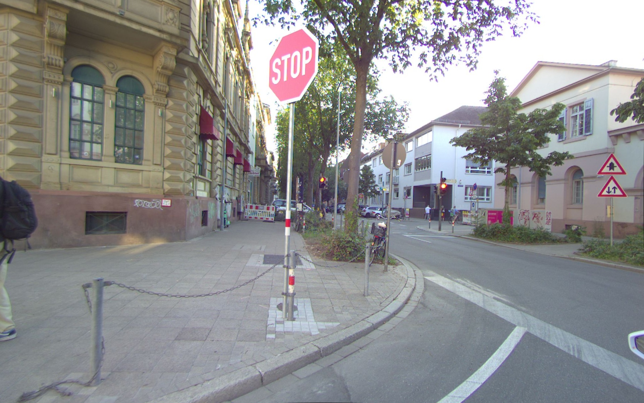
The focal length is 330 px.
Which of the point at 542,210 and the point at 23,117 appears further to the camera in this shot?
the point at 542,210

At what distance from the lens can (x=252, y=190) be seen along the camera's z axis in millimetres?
35367

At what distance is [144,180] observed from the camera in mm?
8900

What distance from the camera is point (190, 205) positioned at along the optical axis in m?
10.3

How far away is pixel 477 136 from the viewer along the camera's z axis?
1705 centimetres

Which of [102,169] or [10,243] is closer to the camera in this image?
[10,243]

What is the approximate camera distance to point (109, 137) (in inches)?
329

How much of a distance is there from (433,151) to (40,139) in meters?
36.0

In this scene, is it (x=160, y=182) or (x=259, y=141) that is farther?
(x=259, y=141)

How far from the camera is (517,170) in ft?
77.5

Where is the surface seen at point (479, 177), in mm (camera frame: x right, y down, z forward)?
(18076, -2998, 38457)

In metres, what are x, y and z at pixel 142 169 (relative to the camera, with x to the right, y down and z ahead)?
(-4.87, -0.88, 8.82)

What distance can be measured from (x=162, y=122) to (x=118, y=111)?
3.37 feet

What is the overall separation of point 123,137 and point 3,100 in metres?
2.31

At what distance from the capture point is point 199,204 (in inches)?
447

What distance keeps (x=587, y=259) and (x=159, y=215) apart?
44.3ft

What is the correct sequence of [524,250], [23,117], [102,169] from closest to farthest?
[23,117] → [102,169] → [524,250]

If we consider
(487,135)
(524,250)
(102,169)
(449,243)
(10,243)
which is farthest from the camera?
(487,135)

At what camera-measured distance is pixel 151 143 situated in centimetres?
896

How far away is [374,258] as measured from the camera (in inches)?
329

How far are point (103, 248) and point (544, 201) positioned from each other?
2385 cm

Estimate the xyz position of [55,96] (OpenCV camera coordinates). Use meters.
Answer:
(-6.18, -2.38, 7.60)

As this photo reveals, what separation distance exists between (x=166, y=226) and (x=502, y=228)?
49.3 feet
